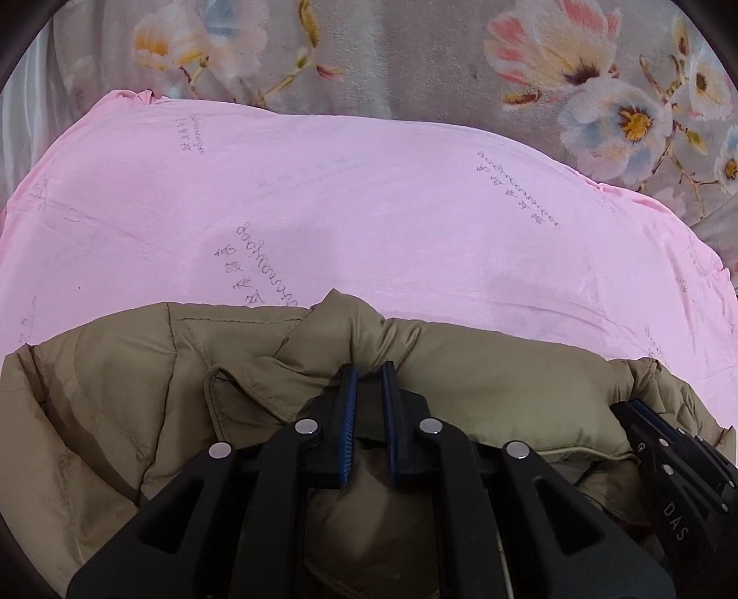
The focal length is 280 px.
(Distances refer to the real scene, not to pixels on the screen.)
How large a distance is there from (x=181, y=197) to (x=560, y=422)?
0.29m

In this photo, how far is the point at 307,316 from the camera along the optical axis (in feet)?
0.44

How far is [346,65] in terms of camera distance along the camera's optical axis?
0.871ft

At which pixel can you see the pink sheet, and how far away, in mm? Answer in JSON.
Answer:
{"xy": [369, 221], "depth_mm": 196}

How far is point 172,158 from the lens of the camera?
202mm

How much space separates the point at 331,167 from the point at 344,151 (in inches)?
1.31

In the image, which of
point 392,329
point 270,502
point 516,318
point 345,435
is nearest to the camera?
point 270,502

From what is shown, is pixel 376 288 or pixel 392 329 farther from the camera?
pixel 376 288

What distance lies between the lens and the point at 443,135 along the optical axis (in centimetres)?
27.4

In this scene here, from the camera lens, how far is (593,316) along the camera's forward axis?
162 millimetres

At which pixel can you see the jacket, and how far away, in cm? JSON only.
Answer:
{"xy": [485, 382], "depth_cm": 11.2}

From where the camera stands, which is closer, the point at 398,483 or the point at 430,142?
the point at 398,483

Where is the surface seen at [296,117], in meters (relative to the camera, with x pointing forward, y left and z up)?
(0.300, 0.095, 0.235)

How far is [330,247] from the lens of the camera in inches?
7.09

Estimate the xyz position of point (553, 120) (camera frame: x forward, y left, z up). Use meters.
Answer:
(0.273, -0.256, 0.251)

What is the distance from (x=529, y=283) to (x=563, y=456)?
11.8 centimetres

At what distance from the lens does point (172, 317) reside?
4.62 inches

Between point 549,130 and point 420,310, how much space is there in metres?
0.36

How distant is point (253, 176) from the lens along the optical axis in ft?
0.72
